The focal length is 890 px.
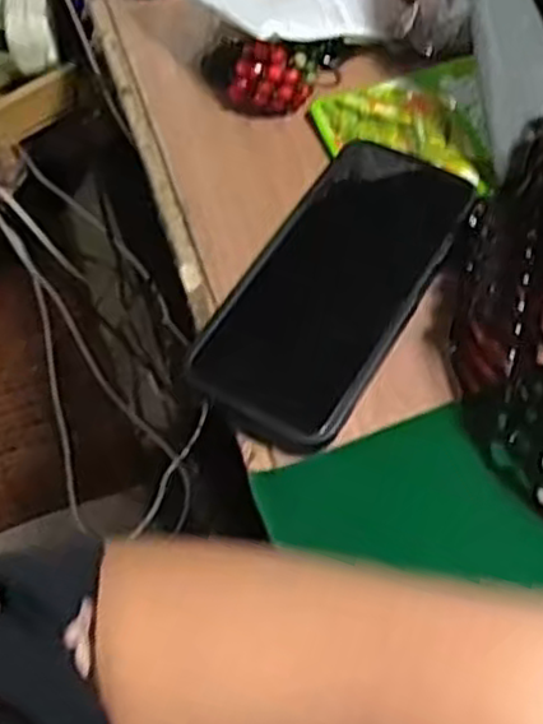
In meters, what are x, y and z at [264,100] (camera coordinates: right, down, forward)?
(-0.004, -0.147, 0.488)

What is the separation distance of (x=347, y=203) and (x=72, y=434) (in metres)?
0.517

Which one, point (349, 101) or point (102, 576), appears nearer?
point (102, 576)

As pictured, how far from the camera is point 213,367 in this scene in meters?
0.407

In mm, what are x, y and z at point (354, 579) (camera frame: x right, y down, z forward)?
(24, 60, 253)

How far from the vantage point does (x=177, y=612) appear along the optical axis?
0.264 m

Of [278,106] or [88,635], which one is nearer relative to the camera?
[88,635]

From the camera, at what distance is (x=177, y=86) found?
0.517 m

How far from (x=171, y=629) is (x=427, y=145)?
305 millimetres

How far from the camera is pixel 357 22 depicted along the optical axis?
501mm

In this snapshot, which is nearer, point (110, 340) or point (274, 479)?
point (274, 479)

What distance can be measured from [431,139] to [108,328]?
0.489m

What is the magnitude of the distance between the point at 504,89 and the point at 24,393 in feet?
1.932

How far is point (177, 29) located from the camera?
553mm

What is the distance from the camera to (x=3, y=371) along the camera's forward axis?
87.9cm

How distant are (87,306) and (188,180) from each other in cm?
41.5

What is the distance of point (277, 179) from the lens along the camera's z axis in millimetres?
483

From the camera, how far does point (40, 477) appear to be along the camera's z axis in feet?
2.876

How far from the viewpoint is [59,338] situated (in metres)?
0.870

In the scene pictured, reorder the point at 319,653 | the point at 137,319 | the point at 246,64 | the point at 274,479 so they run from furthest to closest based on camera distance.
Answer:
the point at 137,319, the point at 246,64, the point at 274,479, the point at 319,653

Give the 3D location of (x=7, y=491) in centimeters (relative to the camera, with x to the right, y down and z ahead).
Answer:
(-24.7, 11.9, 87.4)

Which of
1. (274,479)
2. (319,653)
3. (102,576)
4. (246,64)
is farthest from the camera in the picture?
(246,64)

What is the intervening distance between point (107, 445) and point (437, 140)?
1.739ft
